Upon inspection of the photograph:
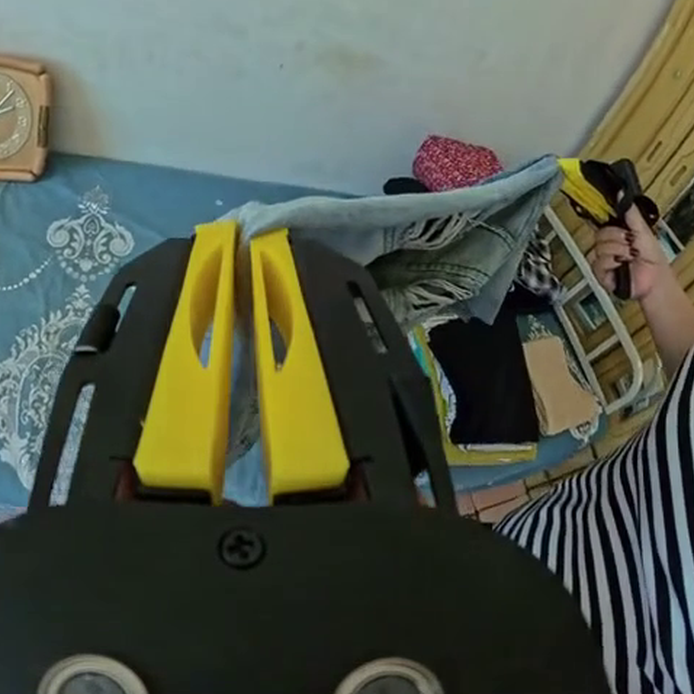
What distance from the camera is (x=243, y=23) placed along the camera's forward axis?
793 millimetres

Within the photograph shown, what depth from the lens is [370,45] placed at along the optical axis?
94.6 centimetres

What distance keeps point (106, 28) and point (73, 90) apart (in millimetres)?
230

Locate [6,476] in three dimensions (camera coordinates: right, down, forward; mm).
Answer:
(-657, 317, 637)

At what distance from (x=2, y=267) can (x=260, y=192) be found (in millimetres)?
842

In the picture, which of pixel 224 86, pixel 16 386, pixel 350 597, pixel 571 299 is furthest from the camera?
pixel 571 299

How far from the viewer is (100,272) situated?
0.899m

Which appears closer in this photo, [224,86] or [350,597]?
[350,597]

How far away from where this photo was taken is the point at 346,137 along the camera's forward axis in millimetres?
1229

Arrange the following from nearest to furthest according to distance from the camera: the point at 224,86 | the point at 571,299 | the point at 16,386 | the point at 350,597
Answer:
the point at 350,597 < the point at 16,386 < the point at 224,86 < the point at 571,299

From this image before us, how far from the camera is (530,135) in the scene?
1.383 metres

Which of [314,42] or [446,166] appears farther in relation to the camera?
[446,166]

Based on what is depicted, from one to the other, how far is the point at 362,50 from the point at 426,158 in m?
0.443

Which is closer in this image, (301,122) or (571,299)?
(301,122)

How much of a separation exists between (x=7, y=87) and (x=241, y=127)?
0.724 meters

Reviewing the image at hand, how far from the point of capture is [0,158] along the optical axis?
2.641ft

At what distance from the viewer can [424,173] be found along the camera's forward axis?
129.3cm

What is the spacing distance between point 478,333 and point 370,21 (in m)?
0.911

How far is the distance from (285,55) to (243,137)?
0.307 meters

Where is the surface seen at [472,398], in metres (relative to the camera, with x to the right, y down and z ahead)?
(0.329, 0.141, 1.080)

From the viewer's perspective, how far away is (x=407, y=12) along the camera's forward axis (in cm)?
87.2

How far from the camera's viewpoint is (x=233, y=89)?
3.158 feet

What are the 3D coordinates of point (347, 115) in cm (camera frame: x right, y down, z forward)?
(3.0, -71.3, 115.2)
